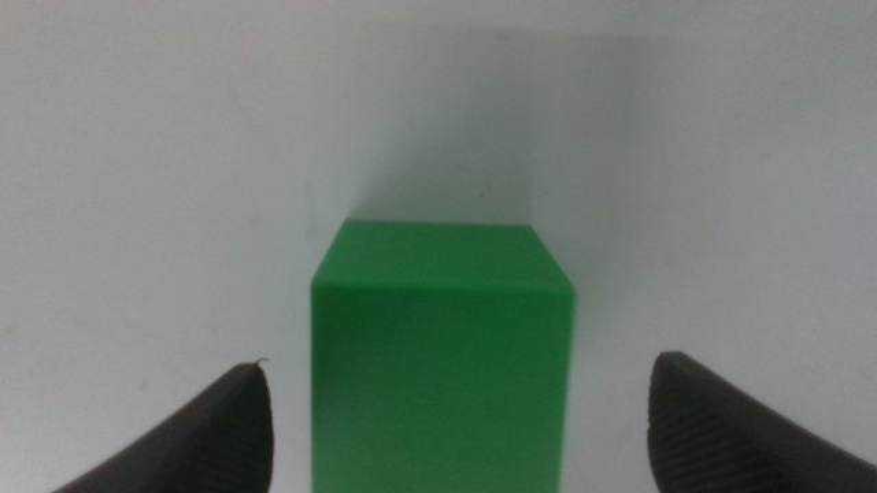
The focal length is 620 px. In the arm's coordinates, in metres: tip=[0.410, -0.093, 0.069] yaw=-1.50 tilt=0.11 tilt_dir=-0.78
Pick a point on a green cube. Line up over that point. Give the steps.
Green cube: pixel (443, 299)
Spot straight below the gripper: (456, 395)
Error right in the picture ≈ -0.002 m
Error up in the picture ≈ 0.019 m
Picture right, in the arm's axes = (cos(yaw), sin(yaw)) = (cos(-1.50), sin(-1.50)) = (0.071, -0.997)
Picture up, in the arm's axes = (-sin(yaw), cos(yaw)) = (0.997, 0.071)
Move = error right × picture right + error up × picture up = -0.002 × (0.071, -0.997) + 0.019 × (0.997, 0.071) = (0.019, 0.003) m
New position = tip + move = (0.410, -0.093) + (0.019, 0.003) = (0.429, -0.090) m
Distance to move = √(0.019² + 0.003²) = 0.019 m
Lined up to begin with (within 0.02 m)? 0.019 < 0.02, so yes
